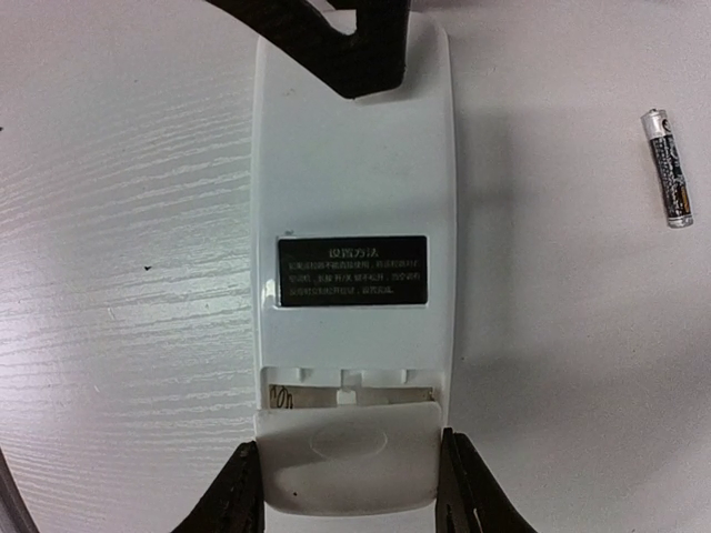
If the camera image were flipped horizontally, on which side of the battery at pixel (656, 121) would the black label at pixel (351, 271) appear, right or left? Format: JSON
=> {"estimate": "right"}
If the picture were mirrored top-to-bottom, would the black label at pixel (351, 271) then sit nearer the bottom edge than the battery at pixel (656, 121)? Format: JSON
=> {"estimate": "no"}
If a sideways scanning beam hits the black label at pixel (351, 271) after the battery at pixel (656, 121), is it travelling toward the left or right? Format: JSON
=> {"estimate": "left"}
If this photo were rotated 180 degrees, which would then sit nearer the bottom edge, the black label at pixel (351, 271) or the battery at pixel (656, 121)? Format: JSON
=> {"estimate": "the battery"}
